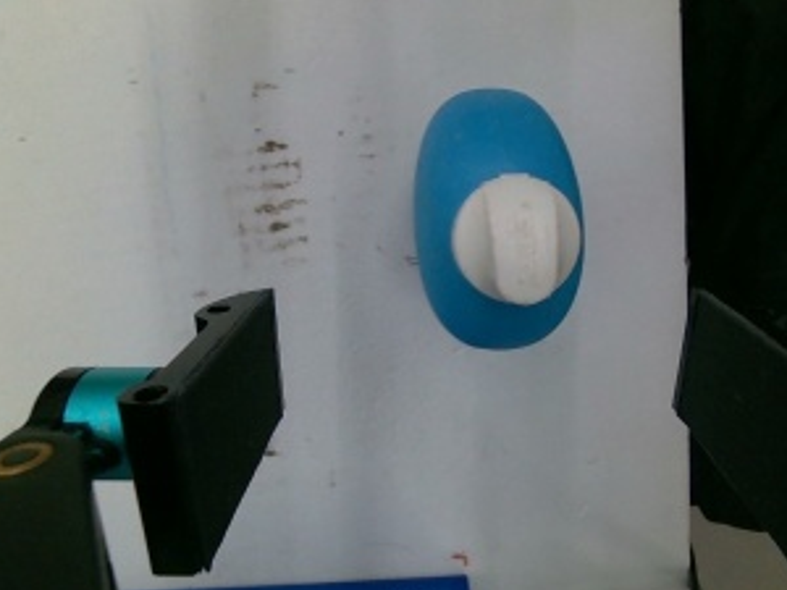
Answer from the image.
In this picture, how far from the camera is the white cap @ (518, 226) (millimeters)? I'd estimate 138 millimeters.
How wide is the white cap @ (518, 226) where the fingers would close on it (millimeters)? My estimate is 31 millimeters.
